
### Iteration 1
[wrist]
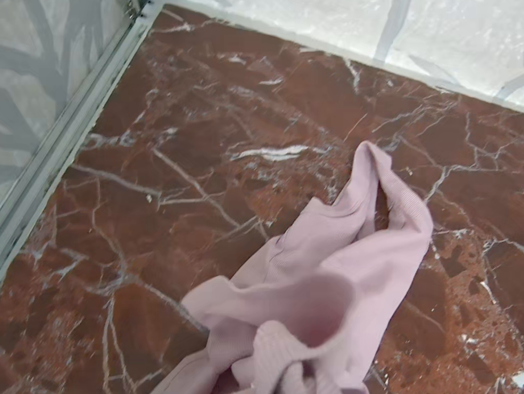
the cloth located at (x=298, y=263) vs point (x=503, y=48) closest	The cloth located at (x=298, y=263)
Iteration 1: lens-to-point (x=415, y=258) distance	36.7 centimeters

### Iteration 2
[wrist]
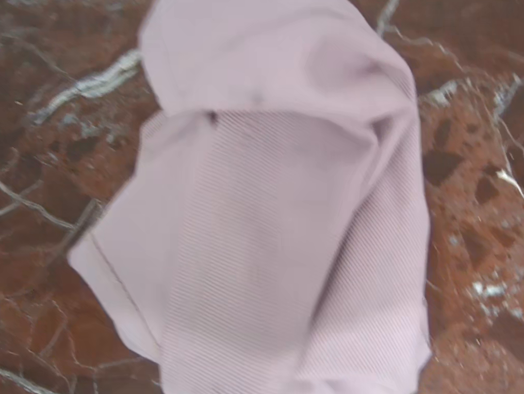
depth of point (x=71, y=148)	28.5 centimeters
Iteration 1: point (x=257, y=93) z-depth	49.3 centimeters

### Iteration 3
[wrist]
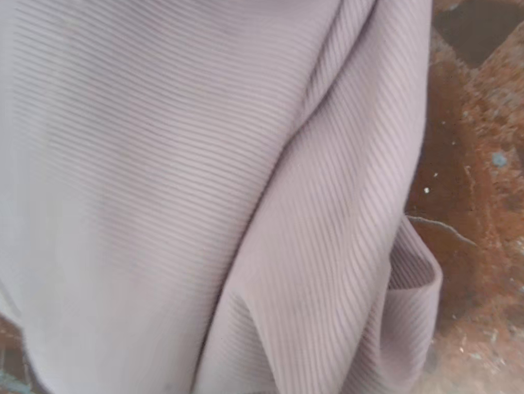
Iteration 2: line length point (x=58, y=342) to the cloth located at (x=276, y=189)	19.6 centimeters
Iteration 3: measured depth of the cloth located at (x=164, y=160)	10.3 centimeters
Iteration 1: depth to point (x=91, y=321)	35.7 centimeters
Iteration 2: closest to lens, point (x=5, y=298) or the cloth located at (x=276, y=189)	The cloth located at (x=276, y=189)
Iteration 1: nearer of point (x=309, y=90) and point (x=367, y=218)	Point (x=367, y=218)
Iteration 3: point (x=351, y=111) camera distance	9.4 centimeters
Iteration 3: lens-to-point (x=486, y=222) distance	12.0 centimeters
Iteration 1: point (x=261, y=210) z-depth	41.4 centimeters
